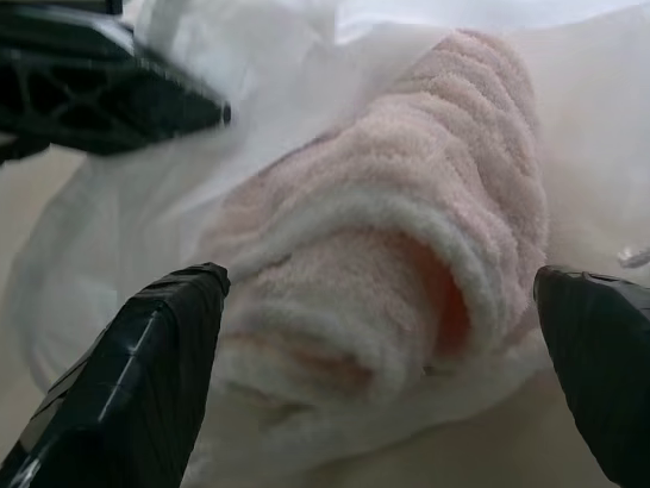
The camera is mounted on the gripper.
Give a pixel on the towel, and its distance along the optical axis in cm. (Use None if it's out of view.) (406, 257), 8.4 centimeters
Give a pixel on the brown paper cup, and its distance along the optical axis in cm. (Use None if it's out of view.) None
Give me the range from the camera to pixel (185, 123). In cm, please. 11.9
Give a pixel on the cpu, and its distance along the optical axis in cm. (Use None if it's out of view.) None
